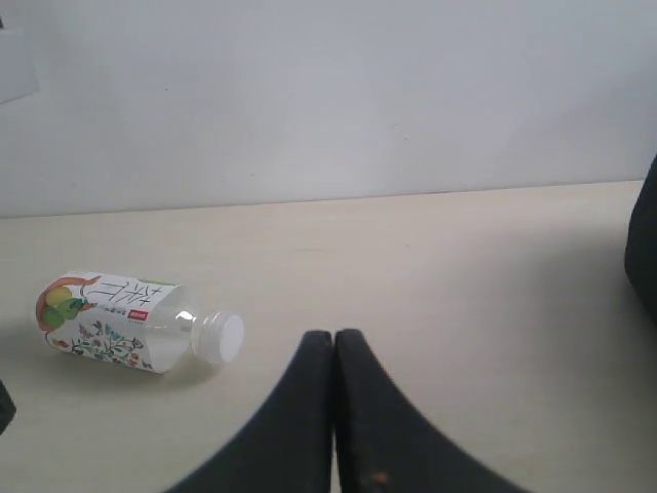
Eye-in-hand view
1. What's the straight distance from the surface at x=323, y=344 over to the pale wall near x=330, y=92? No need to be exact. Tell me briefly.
About 16 inches.
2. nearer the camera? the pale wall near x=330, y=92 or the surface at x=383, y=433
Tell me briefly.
The surface at x=383, y=433, I think.
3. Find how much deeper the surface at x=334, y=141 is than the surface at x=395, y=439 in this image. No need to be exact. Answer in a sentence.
Depth difference is 17 inches.
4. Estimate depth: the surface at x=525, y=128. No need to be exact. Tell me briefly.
Somewhere near 21 inches.
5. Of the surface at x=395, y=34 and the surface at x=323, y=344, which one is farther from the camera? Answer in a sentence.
I think the surface at x=395, y=34.
